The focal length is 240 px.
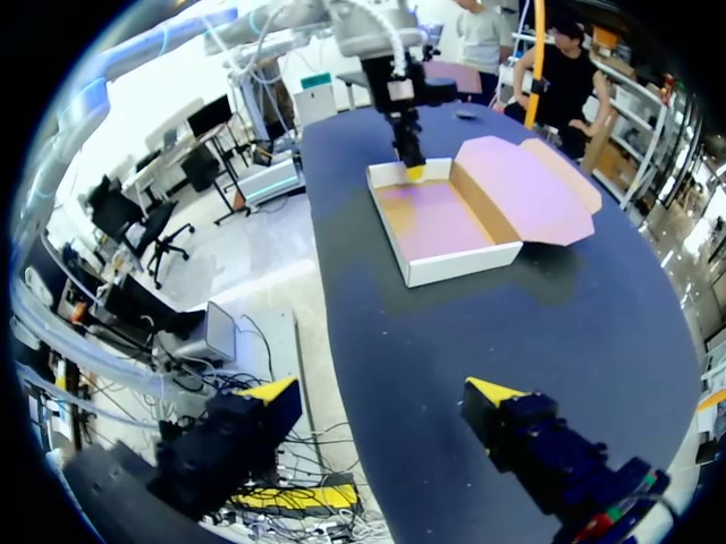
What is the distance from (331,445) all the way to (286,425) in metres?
0.847

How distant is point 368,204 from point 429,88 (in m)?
0.196

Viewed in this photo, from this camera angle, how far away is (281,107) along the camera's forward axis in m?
1.386

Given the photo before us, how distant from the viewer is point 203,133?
1.086 metres

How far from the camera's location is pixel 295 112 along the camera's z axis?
2.059m

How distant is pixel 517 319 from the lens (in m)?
0.231

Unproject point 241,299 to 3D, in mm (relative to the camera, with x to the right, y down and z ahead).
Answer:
(-786, 51, 1190)

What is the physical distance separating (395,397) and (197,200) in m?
3.018

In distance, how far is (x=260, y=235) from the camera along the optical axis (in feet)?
4.793

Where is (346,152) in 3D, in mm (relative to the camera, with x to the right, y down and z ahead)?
(-71, -302, 452)

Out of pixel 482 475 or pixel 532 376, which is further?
pixel 532 376

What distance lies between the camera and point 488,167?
0.981 ft

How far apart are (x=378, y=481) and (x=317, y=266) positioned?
117.7 cm

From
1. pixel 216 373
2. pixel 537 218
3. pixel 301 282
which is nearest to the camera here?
pixel 537 218

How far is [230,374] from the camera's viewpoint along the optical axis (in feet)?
2.770

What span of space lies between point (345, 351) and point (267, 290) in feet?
3.718

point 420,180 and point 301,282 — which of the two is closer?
point 420,180

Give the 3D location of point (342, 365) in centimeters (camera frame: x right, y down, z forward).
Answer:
(-3.7, 7.4, 22.7)

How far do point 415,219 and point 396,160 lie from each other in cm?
18.4

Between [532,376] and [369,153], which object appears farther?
[369,153]

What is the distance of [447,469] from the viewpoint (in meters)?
0.164

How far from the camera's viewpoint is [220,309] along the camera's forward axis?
908 mm

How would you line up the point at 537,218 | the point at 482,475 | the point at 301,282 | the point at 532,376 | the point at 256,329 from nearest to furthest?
the point at 482,475
the point at 532,376
the point at 537,218
the point at 256,329
the point at 301,282
